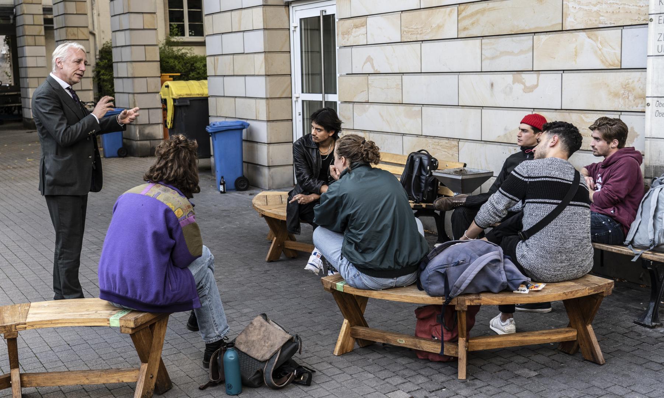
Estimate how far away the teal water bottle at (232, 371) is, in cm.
428.9
